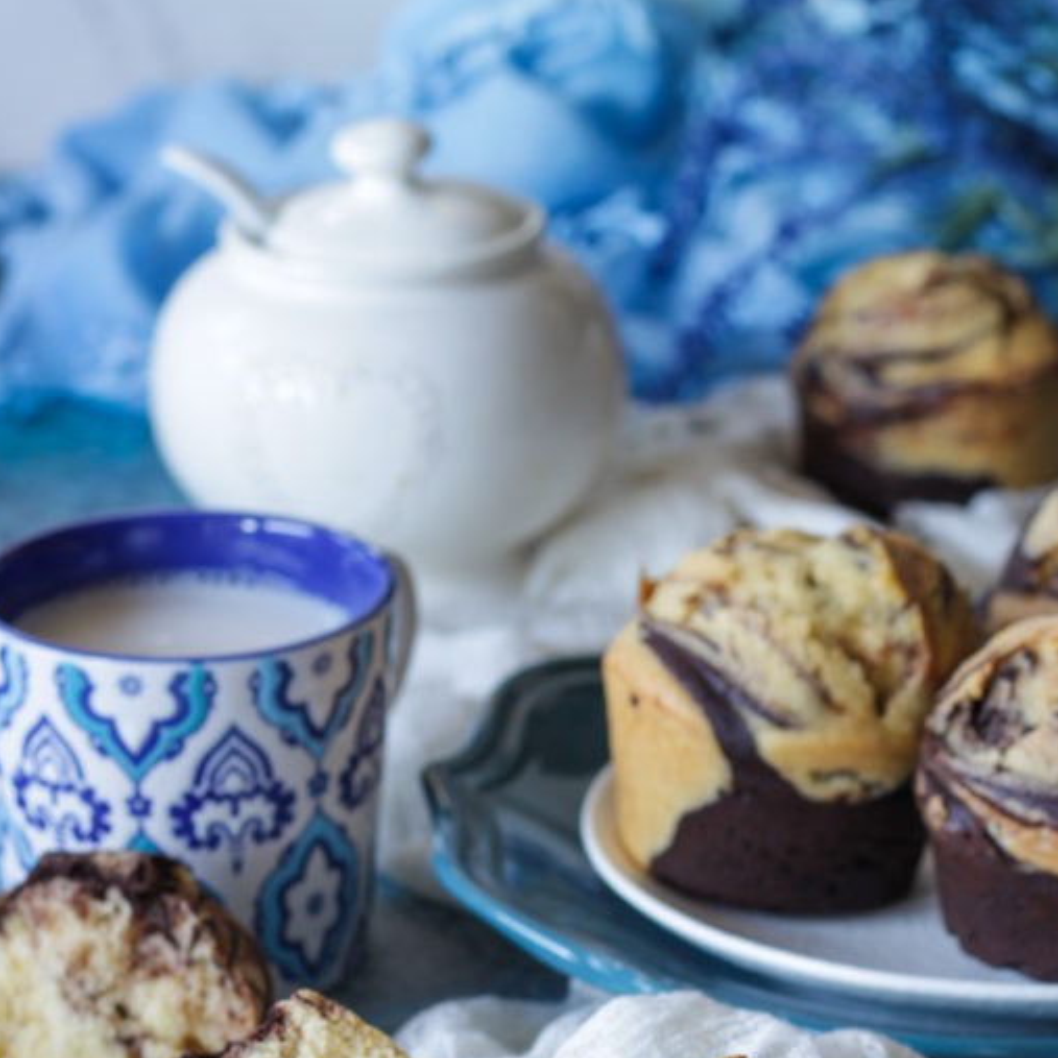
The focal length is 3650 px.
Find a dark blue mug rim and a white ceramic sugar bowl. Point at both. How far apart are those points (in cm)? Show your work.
Dark blue mug rim: pixel (180, 554), depth ≈ 73.7 cm
White ceramic sugar bowl: pixel (387, 357), depth ≈ 82.9 cm
Gap in the image plane ≈ 6.1 cm
Depth gap = 82.9 − 73.7 = 9.2 cm
Distance = √(gap in the image plane² + depth gap²) = √(6.1² + 9.2²) = 11.0 cm
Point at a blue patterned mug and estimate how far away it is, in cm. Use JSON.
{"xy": [197, 708], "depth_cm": 67.5}
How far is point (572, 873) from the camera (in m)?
0.723
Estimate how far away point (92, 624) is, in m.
0.718
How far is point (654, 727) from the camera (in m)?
0.710
